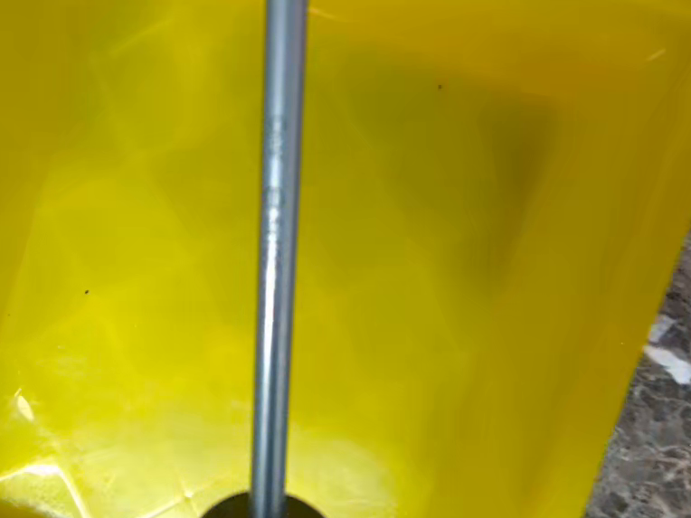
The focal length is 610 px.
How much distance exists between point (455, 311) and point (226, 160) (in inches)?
3.57

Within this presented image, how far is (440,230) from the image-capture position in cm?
21.2

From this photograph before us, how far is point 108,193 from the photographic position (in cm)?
20.0

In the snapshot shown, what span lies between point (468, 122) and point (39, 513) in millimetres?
195

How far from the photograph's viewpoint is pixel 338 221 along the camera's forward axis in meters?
0.207

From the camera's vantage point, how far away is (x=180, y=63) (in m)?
0.201

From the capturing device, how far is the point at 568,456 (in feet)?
0.492

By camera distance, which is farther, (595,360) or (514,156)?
(514,156)

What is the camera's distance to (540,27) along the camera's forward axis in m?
0.168

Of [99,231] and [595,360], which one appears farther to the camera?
[99,231]

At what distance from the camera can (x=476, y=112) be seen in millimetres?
212

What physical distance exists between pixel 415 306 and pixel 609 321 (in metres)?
0.071

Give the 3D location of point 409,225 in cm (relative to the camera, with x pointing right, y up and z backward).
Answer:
(2.0, 1.0, -21.0)

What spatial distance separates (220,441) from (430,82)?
0.134m

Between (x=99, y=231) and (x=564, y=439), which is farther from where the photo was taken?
(x=99, y=231)

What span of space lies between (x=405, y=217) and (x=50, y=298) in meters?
0.125

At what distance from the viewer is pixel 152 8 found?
200mm

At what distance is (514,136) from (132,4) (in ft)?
0.441

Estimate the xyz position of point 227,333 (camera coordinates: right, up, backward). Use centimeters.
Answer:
(-4.1, -2.4, -20.5)

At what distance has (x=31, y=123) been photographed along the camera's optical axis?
0.577ft

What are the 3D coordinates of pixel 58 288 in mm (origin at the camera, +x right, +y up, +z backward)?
(-100, -10, -199)
